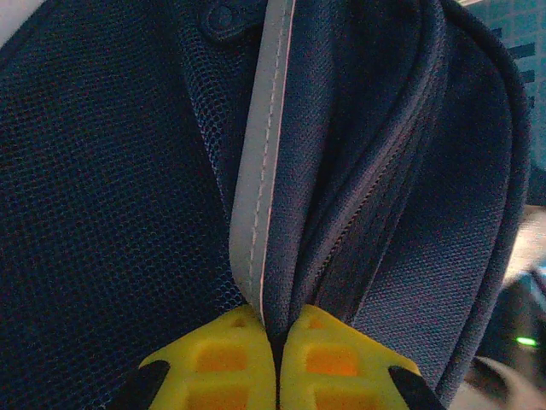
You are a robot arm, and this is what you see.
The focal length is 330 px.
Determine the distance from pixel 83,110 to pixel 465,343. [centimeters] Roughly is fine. 16 cm.
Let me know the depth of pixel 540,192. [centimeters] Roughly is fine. 14 cm.
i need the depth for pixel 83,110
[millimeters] 127 mm.
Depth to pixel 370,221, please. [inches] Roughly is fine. 4 in.
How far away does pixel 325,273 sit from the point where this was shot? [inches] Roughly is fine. 4 in.
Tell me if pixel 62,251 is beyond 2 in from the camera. Yes.
